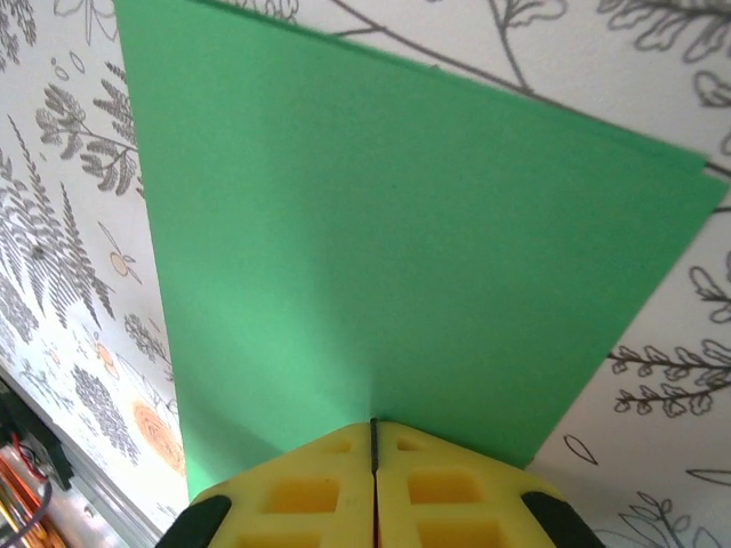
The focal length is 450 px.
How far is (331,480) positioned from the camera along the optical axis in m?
0.069

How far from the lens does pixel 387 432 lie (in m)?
0.083

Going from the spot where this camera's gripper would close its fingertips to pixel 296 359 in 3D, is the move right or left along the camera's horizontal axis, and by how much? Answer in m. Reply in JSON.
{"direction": "left", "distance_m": 0.017}

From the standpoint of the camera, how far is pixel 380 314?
0.258 ft

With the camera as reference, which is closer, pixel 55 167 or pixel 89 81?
pixel 89 81

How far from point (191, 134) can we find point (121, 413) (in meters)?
0.170

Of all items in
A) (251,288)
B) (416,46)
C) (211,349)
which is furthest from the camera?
(211,349)

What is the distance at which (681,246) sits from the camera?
4.8 centimetres

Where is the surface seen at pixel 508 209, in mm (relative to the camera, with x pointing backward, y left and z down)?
(-57, -18, -8)

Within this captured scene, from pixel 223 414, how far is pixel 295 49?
0.109 meters

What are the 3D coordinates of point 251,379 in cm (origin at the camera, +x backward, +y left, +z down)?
(-11.5, 3.0, 2.7)

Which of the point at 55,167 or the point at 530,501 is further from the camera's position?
the point at 55,167

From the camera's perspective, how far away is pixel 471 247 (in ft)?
0.206

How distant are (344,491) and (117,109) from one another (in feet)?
0.314

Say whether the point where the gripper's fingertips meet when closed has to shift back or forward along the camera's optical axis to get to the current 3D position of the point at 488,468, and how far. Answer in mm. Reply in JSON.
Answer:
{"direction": "back", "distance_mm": 24}

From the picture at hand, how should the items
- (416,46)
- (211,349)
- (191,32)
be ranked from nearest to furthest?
(416,46), (191,32), (211,349)

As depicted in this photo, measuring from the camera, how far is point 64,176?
0.134 metres

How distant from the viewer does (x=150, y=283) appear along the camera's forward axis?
0.129 meters

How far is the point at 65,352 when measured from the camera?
0.220 m

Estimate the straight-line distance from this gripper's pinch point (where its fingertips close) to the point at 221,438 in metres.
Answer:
0.074

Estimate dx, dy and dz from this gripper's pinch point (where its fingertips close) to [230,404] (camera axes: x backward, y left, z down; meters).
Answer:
(-0.036, 0.042, 0.003)

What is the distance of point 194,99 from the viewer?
0.276ft

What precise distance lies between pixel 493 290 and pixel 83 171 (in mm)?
120

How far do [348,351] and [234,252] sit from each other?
1.30 inches

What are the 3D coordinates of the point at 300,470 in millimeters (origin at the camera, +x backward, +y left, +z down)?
(-70, 11, 31)

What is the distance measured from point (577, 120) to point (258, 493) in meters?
0.063
